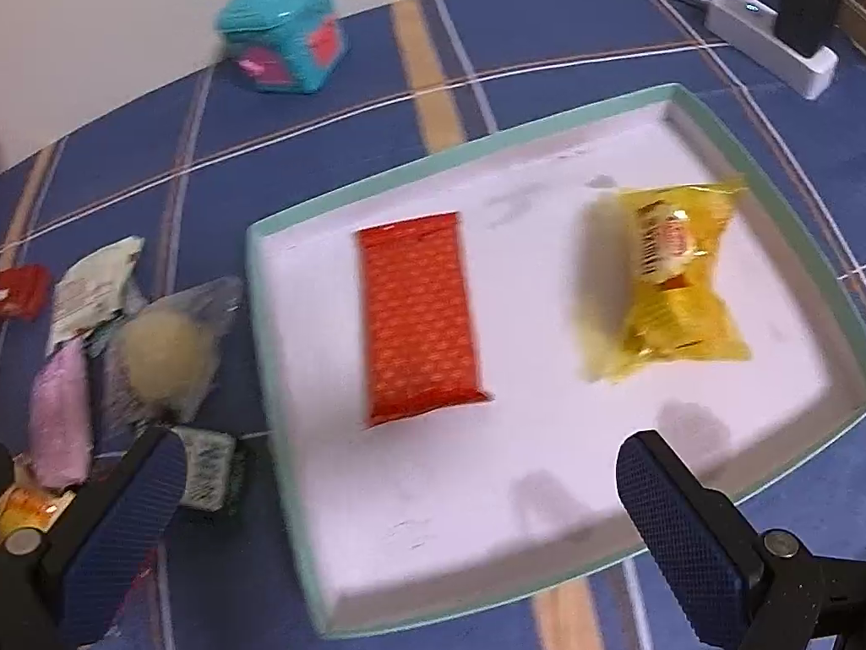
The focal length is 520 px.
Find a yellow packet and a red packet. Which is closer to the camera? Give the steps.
Yellow packet: at (672, 230), depth ≈ 21.2 cm
Red packet: at (418, 322), depth ≈ 26.6 cm
Comparison: 21.2 < 26.6
Closer: yellow packet
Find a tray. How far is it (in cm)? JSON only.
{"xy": [451, 512], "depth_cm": 22.4}
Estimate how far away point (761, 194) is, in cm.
24.3
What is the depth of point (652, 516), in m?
0.084
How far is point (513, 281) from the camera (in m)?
0.276
